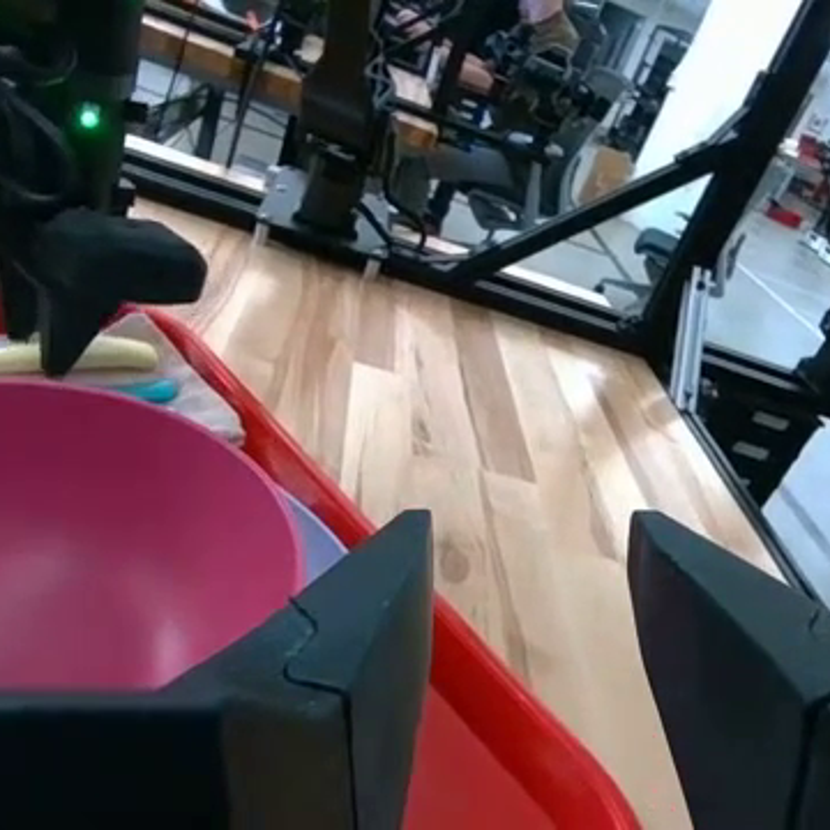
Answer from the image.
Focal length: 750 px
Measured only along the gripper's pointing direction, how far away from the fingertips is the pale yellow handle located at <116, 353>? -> 30.2 centimeters.
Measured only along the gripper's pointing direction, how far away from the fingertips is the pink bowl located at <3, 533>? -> 14.1 centimeters.
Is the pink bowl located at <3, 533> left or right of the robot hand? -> Left.
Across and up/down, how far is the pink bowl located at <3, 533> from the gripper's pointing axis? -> Left: 18.0 centimeters and down: 7.3 centimeters.
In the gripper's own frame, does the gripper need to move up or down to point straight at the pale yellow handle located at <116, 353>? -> Down.
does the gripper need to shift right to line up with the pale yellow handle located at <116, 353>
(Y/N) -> N.
